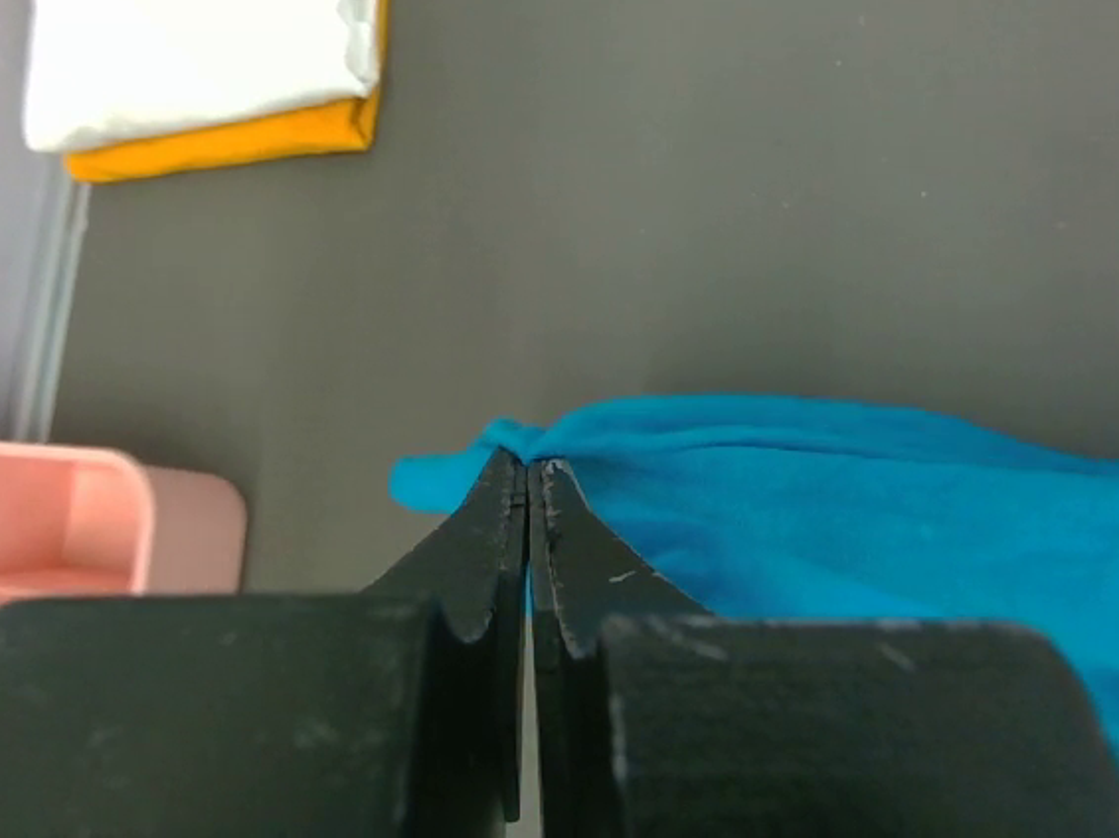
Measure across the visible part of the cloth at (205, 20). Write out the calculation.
Physical size ≈ 18.1 cm
Opposite edges: (32, 20), (374, 20)
Apparent size = 374 - 32 = 342 px
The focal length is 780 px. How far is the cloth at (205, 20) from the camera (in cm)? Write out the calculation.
Depth = focal length * physical size / apparent size = 780 * 18.1 / 342 = 41.3 cm
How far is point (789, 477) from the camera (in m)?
0.297
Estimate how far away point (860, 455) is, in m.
0.298
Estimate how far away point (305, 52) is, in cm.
36.3
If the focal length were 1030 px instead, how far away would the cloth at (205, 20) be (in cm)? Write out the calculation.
Depth = focal length * physical size / apparent size = 1030 * 18.1 / 342 = 54.5 cm
